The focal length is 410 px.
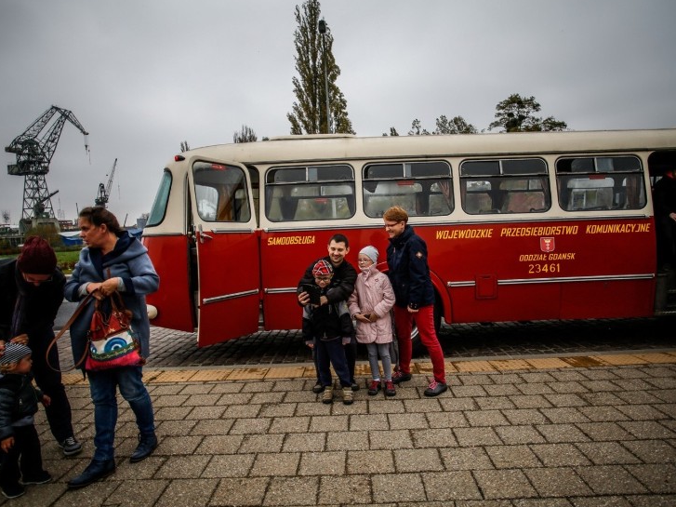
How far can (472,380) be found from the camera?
4.43 m

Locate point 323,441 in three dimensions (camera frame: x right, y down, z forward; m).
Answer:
(-0.12, 1.51, 3.35)

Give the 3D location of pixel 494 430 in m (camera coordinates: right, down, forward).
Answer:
(1.29, 1.45, 3.40)

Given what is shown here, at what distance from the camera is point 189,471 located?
3.02 m

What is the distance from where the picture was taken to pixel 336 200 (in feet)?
18.3

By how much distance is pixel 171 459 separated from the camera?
319cm

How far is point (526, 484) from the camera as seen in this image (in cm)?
268

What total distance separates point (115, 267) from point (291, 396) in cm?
216

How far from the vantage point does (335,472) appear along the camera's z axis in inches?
115

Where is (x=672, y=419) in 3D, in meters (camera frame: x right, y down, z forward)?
(2.82, 1.39, 3.45)

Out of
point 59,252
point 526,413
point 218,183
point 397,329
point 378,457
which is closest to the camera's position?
point 378,457

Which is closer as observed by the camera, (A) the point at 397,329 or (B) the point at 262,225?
(A) the point at 397,329

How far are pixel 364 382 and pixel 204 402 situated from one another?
1.69 meters

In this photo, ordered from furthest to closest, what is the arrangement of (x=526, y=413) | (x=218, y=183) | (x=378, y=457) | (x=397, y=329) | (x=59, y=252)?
(x=59, y=252) → (x=218, y=183) → (x=397, y=329) → (x=526, y=413) → (x=378, y=457)

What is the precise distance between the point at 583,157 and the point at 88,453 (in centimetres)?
639

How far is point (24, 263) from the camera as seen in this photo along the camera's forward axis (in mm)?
2871

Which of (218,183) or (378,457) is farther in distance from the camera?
(218,183)

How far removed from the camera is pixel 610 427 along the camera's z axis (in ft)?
11.1

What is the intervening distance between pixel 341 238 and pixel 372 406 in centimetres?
164

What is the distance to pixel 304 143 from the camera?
5.61 m

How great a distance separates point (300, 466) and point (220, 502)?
60 centimetres

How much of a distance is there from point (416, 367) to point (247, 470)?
255 centimetres

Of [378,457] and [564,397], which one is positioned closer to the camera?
[378,457]
